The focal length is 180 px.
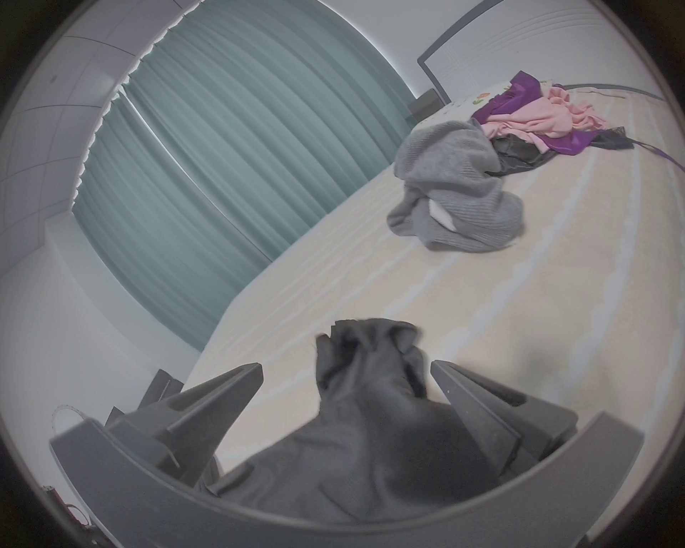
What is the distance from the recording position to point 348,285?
0.294 metres

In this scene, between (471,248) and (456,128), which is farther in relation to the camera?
(456,128)

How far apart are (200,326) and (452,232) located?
7.811 ft

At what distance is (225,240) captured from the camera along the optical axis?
1348 millimetres

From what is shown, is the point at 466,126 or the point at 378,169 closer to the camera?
the point at 466,126

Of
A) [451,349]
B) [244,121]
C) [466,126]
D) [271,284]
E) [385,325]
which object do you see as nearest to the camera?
[451,349]

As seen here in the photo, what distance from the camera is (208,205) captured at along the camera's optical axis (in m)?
1.200

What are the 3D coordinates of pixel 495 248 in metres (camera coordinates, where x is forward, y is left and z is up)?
(0.148, -0.150, 0.025)

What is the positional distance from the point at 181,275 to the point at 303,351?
6.209ft

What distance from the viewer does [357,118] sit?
1.079 m

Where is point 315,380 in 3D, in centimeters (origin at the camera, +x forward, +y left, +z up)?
(18.9, 2.9, -11.9)

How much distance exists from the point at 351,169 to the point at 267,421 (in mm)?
1424

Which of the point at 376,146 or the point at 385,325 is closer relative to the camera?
the point at 385,325

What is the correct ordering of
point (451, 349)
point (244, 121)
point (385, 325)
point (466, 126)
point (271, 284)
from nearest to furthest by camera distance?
point (451, 349)
point (385, 325)
point (466, 126)
point (271, 284)
point (244, 121)

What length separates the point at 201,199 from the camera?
116.8cm

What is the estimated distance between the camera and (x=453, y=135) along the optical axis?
183 millimetres

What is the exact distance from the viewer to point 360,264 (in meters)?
0.315

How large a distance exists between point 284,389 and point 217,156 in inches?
61.36

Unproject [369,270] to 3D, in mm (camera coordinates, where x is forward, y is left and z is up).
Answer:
(284, -43, 6)

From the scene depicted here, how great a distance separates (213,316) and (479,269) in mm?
2169

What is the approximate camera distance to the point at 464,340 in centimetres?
12.0

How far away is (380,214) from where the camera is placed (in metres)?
0.434

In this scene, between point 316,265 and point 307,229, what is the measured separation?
3.311 ft
